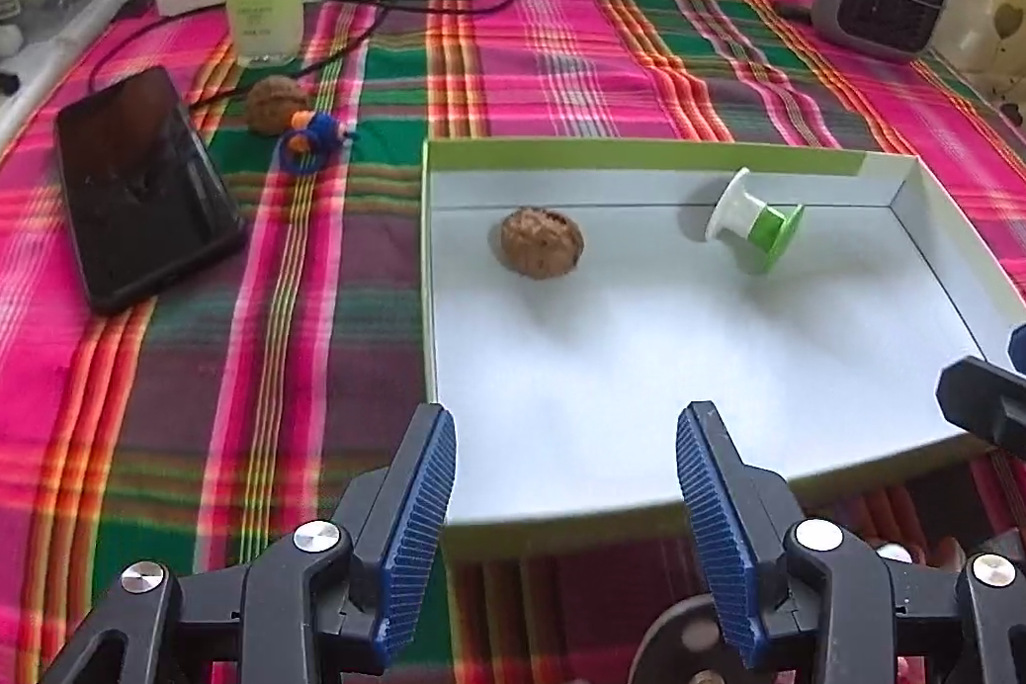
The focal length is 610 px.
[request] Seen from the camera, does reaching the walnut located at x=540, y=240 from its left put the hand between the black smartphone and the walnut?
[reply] yes
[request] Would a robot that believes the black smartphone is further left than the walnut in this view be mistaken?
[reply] no
